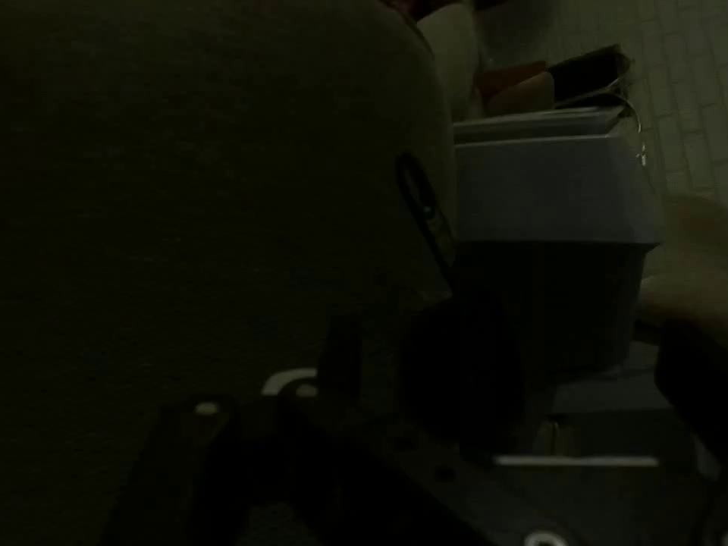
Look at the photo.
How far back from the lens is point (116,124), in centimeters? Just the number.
27.4
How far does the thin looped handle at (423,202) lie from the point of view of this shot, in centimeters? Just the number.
24.3
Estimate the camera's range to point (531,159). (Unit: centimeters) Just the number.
50.5
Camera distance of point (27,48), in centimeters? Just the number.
29.6
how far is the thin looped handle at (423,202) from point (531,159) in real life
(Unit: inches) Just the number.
11.9
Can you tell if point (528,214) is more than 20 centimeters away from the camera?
yes
